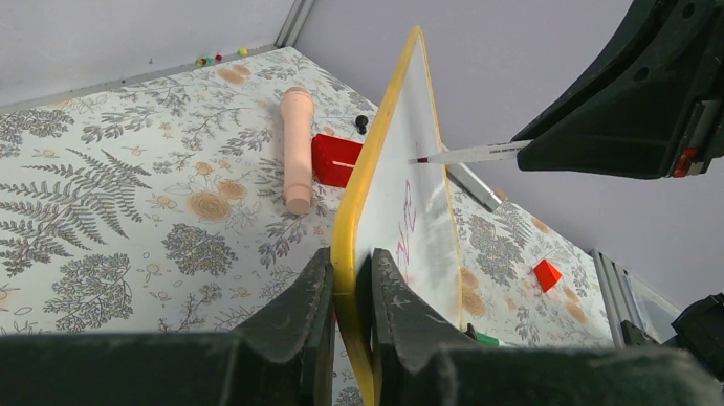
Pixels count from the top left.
Prompt: How far ahead along the tool axis is the marker at 490,152 from the TCP?
Response: 4.8 inches

Prompt: State whether the marker at 490,152 appears left or right of the gripper.
Response: Right

